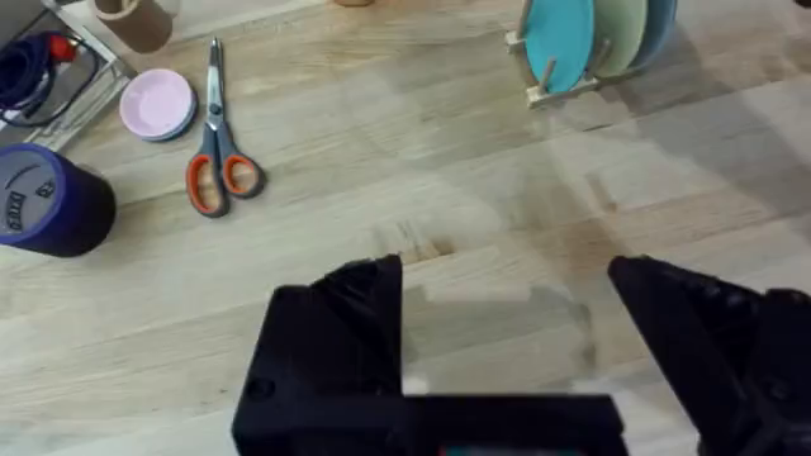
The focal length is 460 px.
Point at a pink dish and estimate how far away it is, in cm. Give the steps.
Pixel: (156, 105)
Opposite edges: (124, 120), (189, 87)
Apparent size = sqrt((189 - 124)^2 + (120 - 87)^2) = 73 px
True size: about 7.9 cm
Depth = focal length * true size / apparent size = 460 * 7.9 / 73 = 49.8 cm
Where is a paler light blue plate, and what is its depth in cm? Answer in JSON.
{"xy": [559, 38], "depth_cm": 42.7}
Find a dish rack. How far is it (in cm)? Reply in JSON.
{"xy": [55, 134], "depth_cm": 50.3}
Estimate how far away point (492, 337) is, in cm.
43.5
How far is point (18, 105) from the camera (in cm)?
47.4
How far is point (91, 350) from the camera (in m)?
0.460
